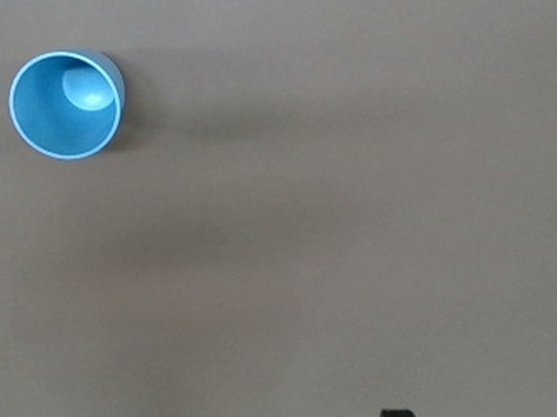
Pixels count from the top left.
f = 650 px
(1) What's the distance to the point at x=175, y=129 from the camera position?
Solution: Roughly 568 mm.
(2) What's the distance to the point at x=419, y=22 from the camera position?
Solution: Roughly 559 mm.
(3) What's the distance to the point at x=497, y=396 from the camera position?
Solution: Roughly 705 mm.
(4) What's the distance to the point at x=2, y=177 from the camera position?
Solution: Roughly 565 mm.
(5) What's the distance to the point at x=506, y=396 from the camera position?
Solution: Roughly 706 mm.
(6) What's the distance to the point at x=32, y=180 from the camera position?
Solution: Roughly 570 mm.
